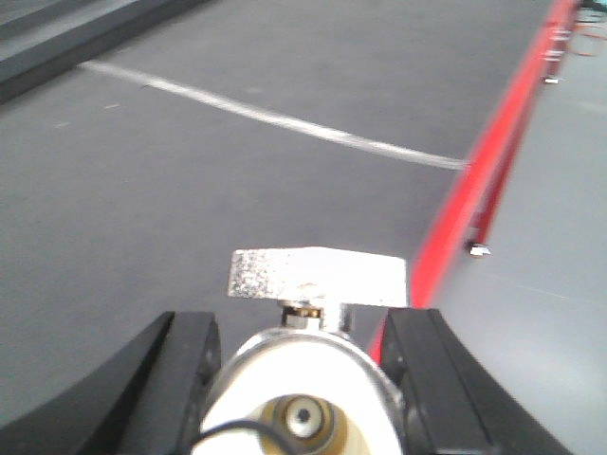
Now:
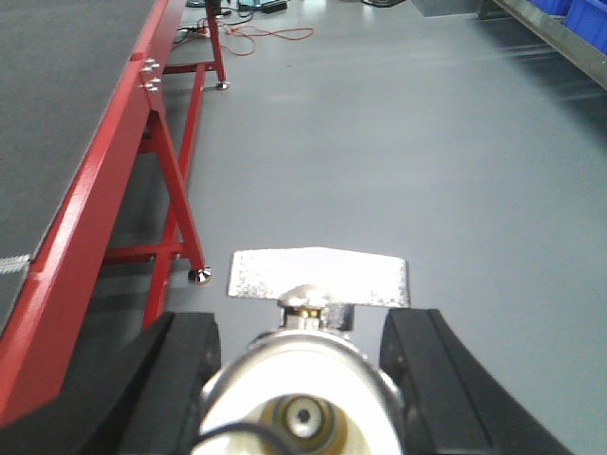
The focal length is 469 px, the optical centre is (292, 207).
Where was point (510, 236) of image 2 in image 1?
out of view
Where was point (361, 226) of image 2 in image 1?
hidden
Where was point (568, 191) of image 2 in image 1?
out of view
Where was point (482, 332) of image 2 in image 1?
[566, 335]
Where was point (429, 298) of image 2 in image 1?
[514, 294]
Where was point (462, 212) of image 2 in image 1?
[564, 220]
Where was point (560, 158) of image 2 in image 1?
out of view
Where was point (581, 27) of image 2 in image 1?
out of view
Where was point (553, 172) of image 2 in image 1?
out of view
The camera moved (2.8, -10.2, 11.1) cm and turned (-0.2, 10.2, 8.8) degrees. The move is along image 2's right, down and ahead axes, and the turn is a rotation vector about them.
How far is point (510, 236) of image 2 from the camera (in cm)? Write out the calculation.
Match in image 1: out of view, so can't triangulate
Estimated depth: about 162.0 cm
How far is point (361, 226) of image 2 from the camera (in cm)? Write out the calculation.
Match in image 1: hidden, so can't triangulate
Estimated depth: about 167.9 cm
